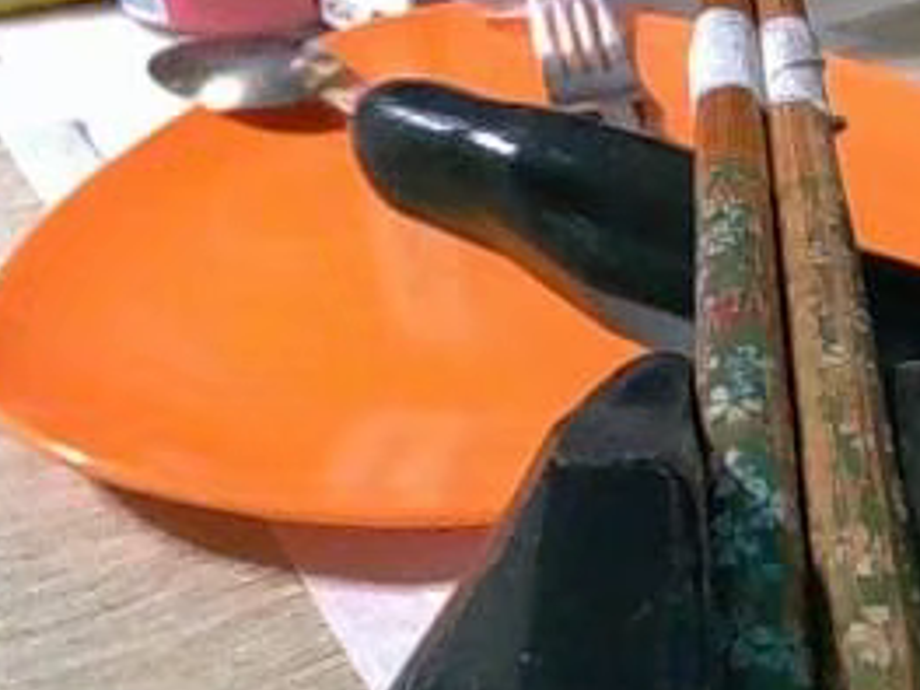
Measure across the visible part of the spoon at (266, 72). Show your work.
True size ≈ 6.0 cm
Endpoints: (148, 70), (354, 75)
Apparent size = √((354 − 148)² + (75 − 70)²) = 206 px
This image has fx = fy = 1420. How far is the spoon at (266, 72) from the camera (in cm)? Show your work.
Depth = focal length × true size ÷ apparent size = 1420 × 6.0 ÷ 206 = 41.4 cm
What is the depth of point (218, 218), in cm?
34.1
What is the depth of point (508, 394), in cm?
27.5
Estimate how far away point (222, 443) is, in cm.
25.8
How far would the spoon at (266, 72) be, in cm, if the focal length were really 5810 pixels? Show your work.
Depth = focal length × true size ÷ apparent size = 5810 × 6.0 ÷ 206 = 169.2 cm
